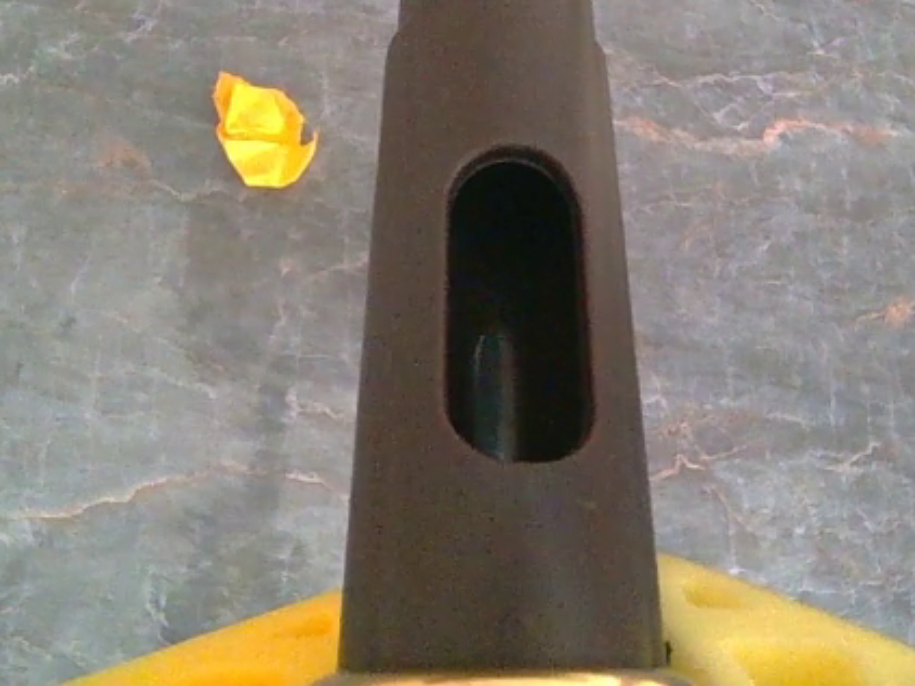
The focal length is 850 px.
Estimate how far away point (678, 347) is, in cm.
39.7
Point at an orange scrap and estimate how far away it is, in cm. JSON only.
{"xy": [262, 128], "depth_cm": 34.8}
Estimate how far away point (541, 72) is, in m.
0.077
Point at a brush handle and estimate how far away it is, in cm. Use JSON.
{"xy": [494, 312], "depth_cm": 7.5}
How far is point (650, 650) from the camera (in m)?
0.061
